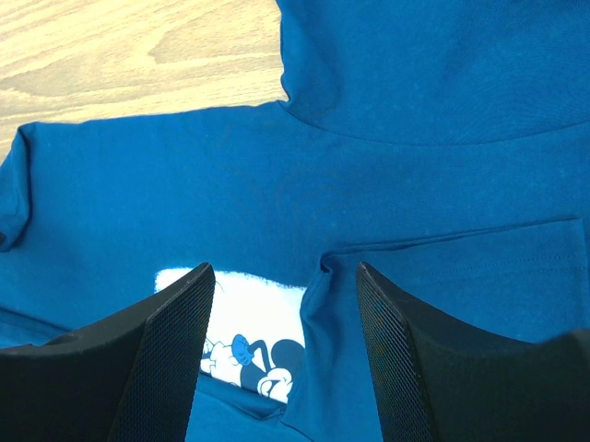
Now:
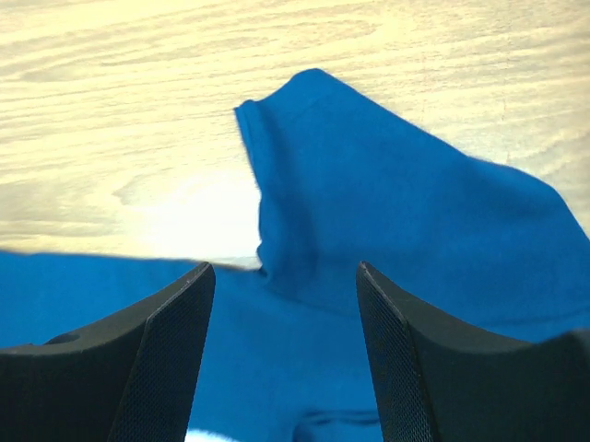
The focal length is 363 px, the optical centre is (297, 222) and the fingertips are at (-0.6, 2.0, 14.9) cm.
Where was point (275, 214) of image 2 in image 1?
[296, 32]
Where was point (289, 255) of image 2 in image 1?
[312, 77]
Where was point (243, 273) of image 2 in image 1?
[266, 103]
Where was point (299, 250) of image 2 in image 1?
[322, 73]
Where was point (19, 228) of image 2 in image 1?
[72, 101]
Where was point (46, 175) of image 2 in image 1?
[89, 46]
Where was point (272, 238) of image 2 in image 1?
[295, 57]
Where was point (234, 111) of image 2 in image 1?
out of view
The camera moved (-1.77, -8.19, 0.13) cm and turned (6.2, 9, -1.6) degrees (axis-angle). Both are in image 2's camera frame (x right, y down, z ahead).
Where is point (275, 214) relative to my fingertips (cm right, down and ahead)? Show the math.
Same point in image 1: (296, 32)
Lens distortion: small
Without the rotation = (296, 32) rotated by (-6.2, -9, 1.6) degrees = (245, 77)
Disparity in y = 77 − 214 = -137 px
Pixels from centre = 77 − 222 = -145 px
Depth = (focal length × move down − pixels from centre × move ahead) / disparity = (363 × (-8.19) − (-145) × 0.13) / (-137) = (-2972.97 − (-18.85)) / (-137) = -2954.12 / (-137) = 21.6 cm
Right of the camera = (x − centre x) × depth / focal length = (275 − 297) × 21.6 / 363 = -1.3 cm
Down from the camera = (y − centre y) × depth / focal length = (214 − 222) × 21.6 / 363 = -0.5 cm
From the fingertips = (right, down, depth) − fingertips = (-1.3, -0.5, 21.6) − (-0.6, 2.0, 14.9) = (-0.7, -2.5, 6.7) cm
Is that point where the fingertips would close? no
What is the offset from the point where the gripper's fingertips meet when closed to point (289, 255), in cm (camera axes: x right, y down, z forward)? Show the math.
Same point in image 1: (312, 77)
Lens distortion: small
Without the rotation = (312, 77) rotated by (-6.2, -9, 1.6) degrees = (259, 120)
Disparity in y = 120 − 255 = -135 px
Pixels from centre = 120 − 222 = -102 px
Depth = (focal length × move down − pixels from centre × move ahead) / disparity = (363 × (-8.19) − (-102) × 0.13) / (-135) = (-2972.97 − (-13.26)) / (-135) = -2959.71 / (-135) = 21.9 cm
Right of the camera = (x − centre x) × depth / focal length = (289 − 297) × 21.9 / 363 = -0.5 cm
Down from the camera = (y − centre y) × depth / focal length = (255 − 222) × 21.9 / 363 = 2.0 cm
From the fingertips = (right, down, depth) − fingertips = (-0.5, 2.0, 21.9) − (-0.6, 2.0, 14.9) = (0.1, 0.0, 7.0) cm
Is that point where the fingertips would close? no
